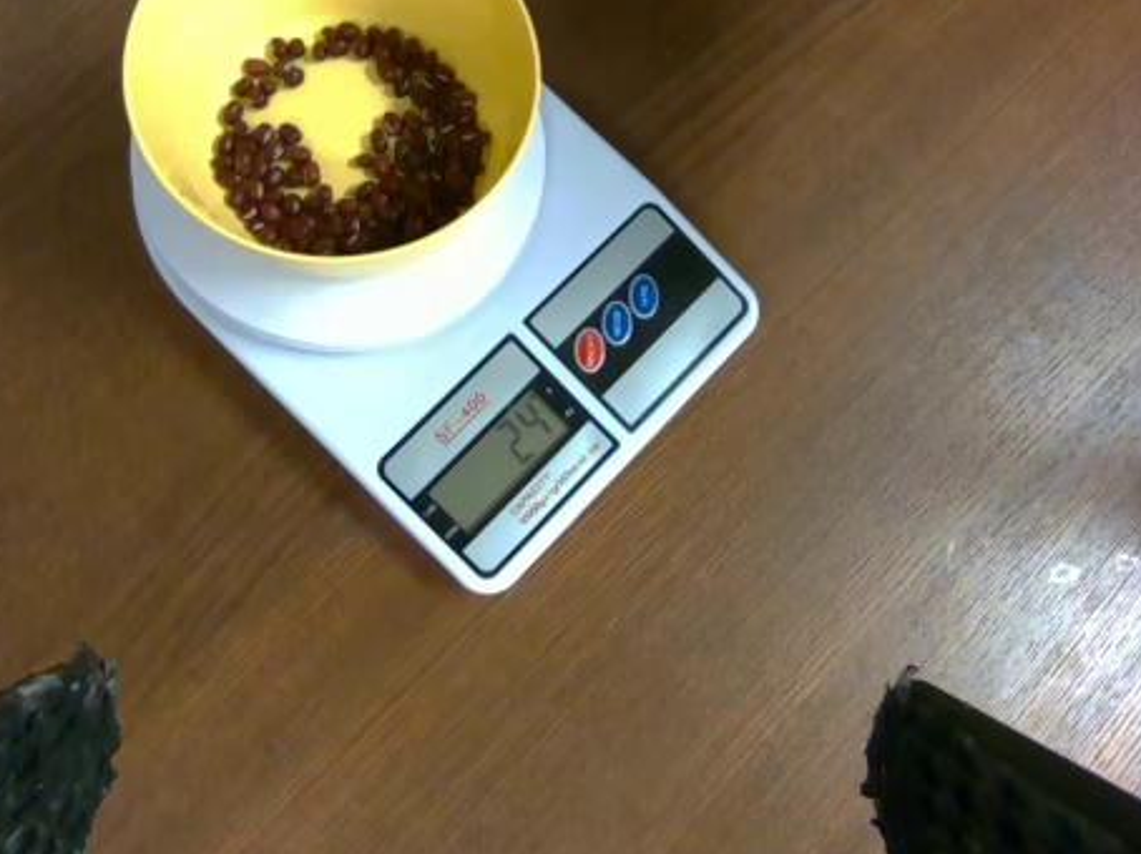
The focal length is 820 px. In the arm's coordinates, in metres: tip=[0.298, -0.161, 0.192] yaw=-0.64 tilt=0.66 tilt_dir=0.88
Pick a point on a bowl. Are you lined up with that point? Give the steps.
Bowl: at (212, 16)
Spot straight below the gripper: (480, 634)
Offset right in the image ≈ -0.089 m
Offset up in the image ≈ 0.192 m
Image right, in the arm's axes = (cos(yaw), sin(yaw)) = (cos(-0.64), sin(-0.64)) = (0.802, -0.597)
Image up, in the arm's axes = (-sin(yaw), cos(yaw)) = (0.597, 0.802)
Move = offset right * image right + offset up * image up = -0.089 * (0.802, -0.597) + 0.192 * (0.597, 0.802) = (0.043, 0.207) m
Target = tip + move = (0.298, -0.161) + (0.043, 0.207) = (0.341, 0.046) m
Length of the move = sqrt(0.043^2 + 0.207^2) = 0.211 m
Lined up (within 0.02 m)? 0.211 >= 0.02, so no
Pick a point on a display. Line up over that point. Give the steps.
Display: at (524, 435)
Spot straight below the gripper: (480, 634)
Offset right in the image ≈ 0.014 m
Offset up in the image ≈ 0.069 m
Image right, in the arm's axes = (cos(yaw), sin(yaw)) = (cos(-0.64), sin(-0.64)) = (0.802, -0.597)
Image up, in the arm's axes = (-sin(yaw), cos(yaw)) = (0.597, 0.802)
Move = offset right * image right + offset up * image up = 0.014 * (0.802, -0.597) + 0.069 * (0.597, 0.802) = (0.052, 0.047) m
Target = tip + move = (0.298, -0.161) + (0.052, 0.047) = (0.350, -0.114) m
Length of the move = sqrt(0.052^2 + 0.047^2) = 0.070 m
Lined up already (within 0.02 m)? 0.070 >= 0.02, so no
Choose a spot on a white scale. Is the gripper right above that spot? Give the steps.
White scale: at (486, 375)
Spot straight below the gripper: (480, 634)
Offset right in the image ≈ 0.000 m
Offset up in the image ≈ 0.089 m
Image right, in the arm's axes = (cos(yaw), sin(yaw)) = (cos(-0.64), sin(-0.64)) = (0.802, -0.597)
Image up, in the arm's axes = (-sin(yaw), cos(yaw)) = (0.597, 0.802)
Move = offset right * image right + offset up * image up = 0.000 * (0.802, -0.597) + 0.089 * (0.597, 0.802) = (0.053, 0.071) m
Target = tip + move = (0.298, -0.161) + (0.053, 0.071) = (0.351, -0.090) m
Length of the move = sqrt(0.053^2 + 0.071^2) = 0.089 m
Lined up (within 0.02 m)? 0.089 >= 0.02, so no
